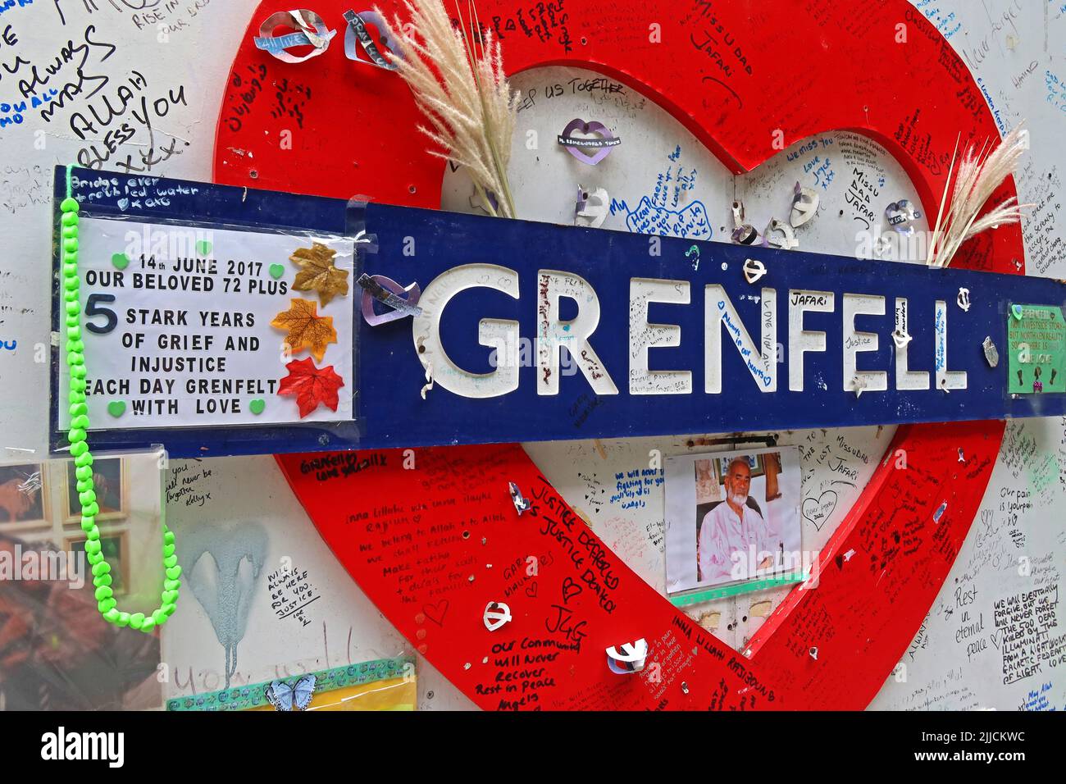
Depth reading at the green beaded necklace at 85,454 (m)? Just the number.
0.891
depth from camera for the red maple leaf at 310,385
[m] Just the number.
0.997
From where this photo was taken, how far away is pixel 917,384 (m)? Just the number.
1.490
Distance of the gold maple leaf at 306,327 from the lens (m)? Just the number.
0.995
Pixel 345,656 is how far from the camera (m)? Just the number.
1.102
